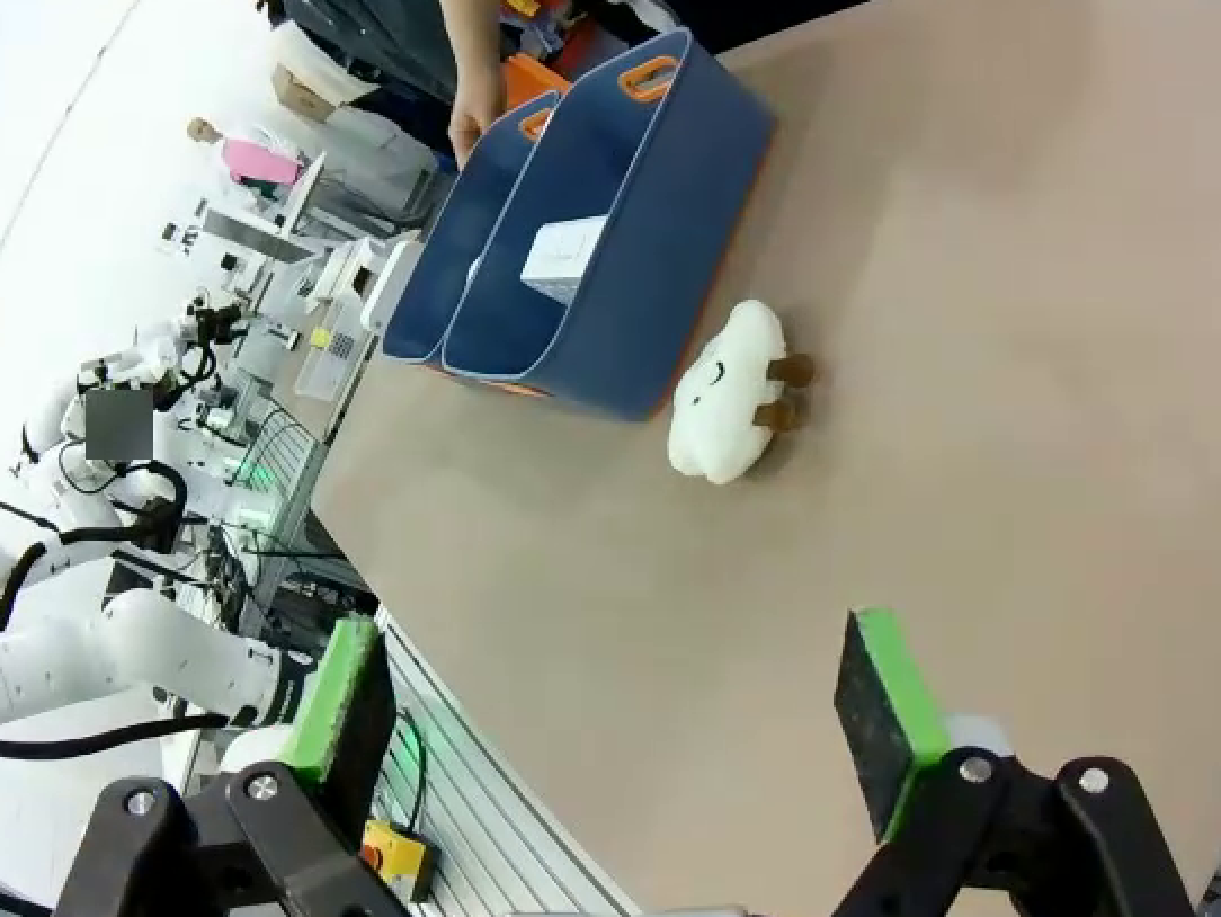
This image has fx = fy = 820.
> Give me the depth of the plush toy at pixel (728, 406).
41.8 centimetres
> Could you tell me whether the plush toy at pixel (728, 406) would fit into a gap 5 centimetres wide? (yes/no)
no
